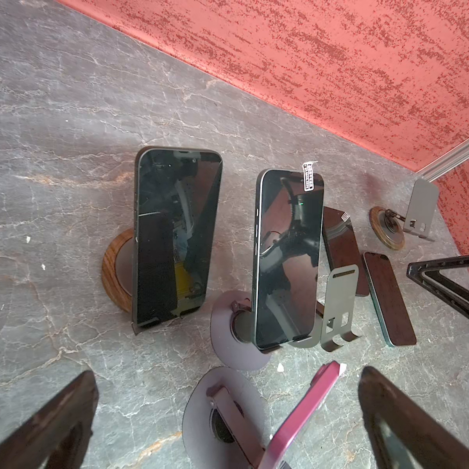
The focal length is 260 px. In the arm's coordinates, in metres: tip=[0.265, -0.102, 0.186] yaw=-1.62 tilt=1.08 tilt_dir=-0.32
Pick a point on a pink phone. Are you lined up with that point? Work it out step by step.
Pink phone: at (302, 414)
Where the gripper would land, going straight down: (134, 399)
Gap right in the image ≈ 0.064 m
Gap up in the image ≈ -0.010 m
Image right, in the arm's axes = (cos(yaw), sin(yaw)) = (cos(-1.62), sin(-1.62)) = (-0.049, -0.999)
Image up, in the arm's axes = (-sin(yaw), cos(yaw)) = (0.999, -0.049)
Move = gap right × image right + gap up × image up = 0.064 × (-0.049, -0.999) + (-0.010) × (0.999, -0.049) = (-0.013, -0.063) m
Goal = tip + move = (0.265, -0.102) + (-0.013, -0.063) = (0.252, -0.165) m
Length of the move = √((-0.013)² + (-0.063)²) = 0.064 m
Lined up (within 0.02 m)? 0.064 ≥ 0.02, so no
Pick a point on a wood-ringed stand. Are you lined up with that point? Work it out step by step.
Wood-ringed stand: at (115, 275)
Where the gripper would land, going straight down: (134, 399)
Gap right in the image ≈ -0.036 m
Gap up in the image ≈ 0.098 m
Image right, in the arm's axes = (cos(yaw), sin(yaw)) = (cos(-1.62), sin(-1.62)) = (-0.049, -0.999)
Image up, in the arm's axes = (-sin(yaw), cos(yaw)) = (0.999, -0.049)
Move = gap right × image right + gap up × image up = -0.036 × (-0.049, -0.999) + 0.098 × (0.999, -0.049) = (0.100, 0.031) m
Goal = tip + move = (0.265, -0.102) + (0.100, 0.031) = (0.365, -0.071) m
Length of the move = √(0.100² + 0.031²) = 0.105 m
Lined up (within 0.02 m)? 0.105 ≥ 0.02, so no
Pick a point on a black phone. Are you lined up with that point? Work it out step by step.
Black phone: at (176, 236)
Where the gripper would land, going straight down: (134, 399)
Gap right in the image ≈ 0.001 m
Gap up in the image ≈ 0.106 m
Image right, in the arm's axes = (cos(yaw), sin(yaw)) = (cos(-1.62), sin(-1.62)) = (-0.049, -0.999)
Image up, in the arm's axes = (-sin(yaw), cos(yaw)) = (0.999, -0.049)
Move = gap right × image right + gap up × image up = 0.001 × (-0.049, -0.999) + 0.106 × (0.999, -0.049) = (0.106, -0.006) m
Goal = tip + move = (0.265, -0.102) + (0.106, -0.006) = (0.371, -0.108) m
Length of the move = √(0.106² + (-0.006)²) = 0.106 m
Lined up (within 0.02 m)? 0.106 ≥ 0.02, so no
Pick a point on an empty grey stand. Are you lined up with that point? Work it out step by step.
Empty grey stand: at (339, 309)
Where the gripper would land, going straight down: (134, 399)
Gap right in the image ≈ 0.188 m
Gap up in the image ≈ 0.076 m
Image right, in the arm's axes = (cos(yaw), sin(yaw)) = (cos(-1.62), sin(-1.62)) = (-0.049, -0.999)
Image up, in the arm's axes = (-sin(yaw), cos(yaw)) = (0.999, -0.049)
Move = gap right × image right + gap up × image up = 0.188 × (-0.049, -0.999) + 0.076 × (0.999, -0.049) = (0.067, -0.192) m
Goal = tip + move = (0.265, -0.102) + (0.067, -0.192) = (0.332, -0.294) m
Length of the move = √(0.067² + (-0.192)²) = 0.203 m
Lined up (within 0.02 m)? 0.203 ≥ 0.02, so no
